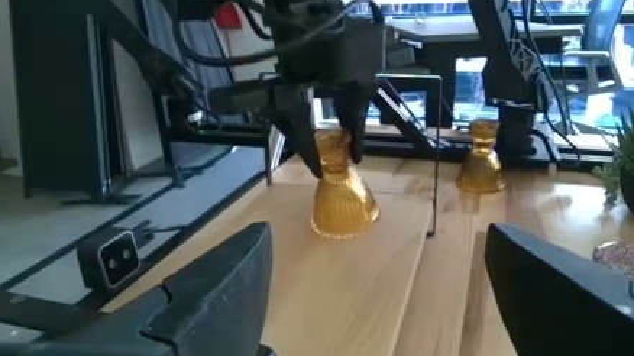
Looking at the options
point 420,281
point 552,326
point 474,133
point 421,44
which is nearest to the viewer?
point 552,326

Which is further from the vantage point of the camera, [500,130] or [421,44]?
[421,44]

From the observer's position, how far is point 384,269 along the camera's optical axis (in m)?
0.394

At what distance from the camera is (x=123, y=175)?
127.17 inches

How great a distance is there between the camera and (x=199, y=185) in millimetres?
3092

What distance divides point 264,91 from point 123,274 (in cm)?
24.4

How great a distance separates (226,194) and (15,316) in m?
0.298

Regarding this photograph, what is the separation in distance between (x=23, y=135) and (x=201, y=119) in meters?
2.543

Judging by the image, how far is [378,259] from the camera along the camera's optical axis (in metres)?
0.411

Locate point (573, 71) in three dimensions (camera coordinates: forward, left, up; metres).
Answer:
(3.078, -1.765, 0.730)

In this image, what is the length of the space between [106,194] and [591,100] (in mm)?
3277

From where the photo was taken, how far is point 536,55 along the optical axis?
645 millimetres

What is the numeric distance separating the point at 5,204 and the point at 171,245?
293.5cm

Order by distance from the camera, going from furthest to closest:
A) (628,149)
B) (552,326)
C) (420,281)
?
(628,149) → (420,281) → (552,326)

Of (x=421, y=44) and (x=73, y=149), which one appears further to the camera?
(x=73, y=149)

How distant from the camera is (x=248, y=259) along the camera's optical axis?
0.280ft

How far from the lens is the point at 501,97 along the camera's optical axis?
2.224 feet

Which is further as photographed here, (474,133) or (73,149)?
(73,149)

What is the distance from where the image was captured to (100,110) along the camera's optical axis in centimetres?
290.1

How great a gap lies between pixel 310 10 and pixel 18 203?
10.351ft

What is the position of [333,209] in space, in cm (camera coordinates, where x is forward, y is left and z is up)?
(42.5, -1.6, -2.8)

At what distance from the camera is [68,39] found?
2.730 m

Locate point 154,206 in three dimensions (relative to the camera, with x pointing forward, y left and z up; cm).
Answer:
(280.9, 95.0, -16.3)
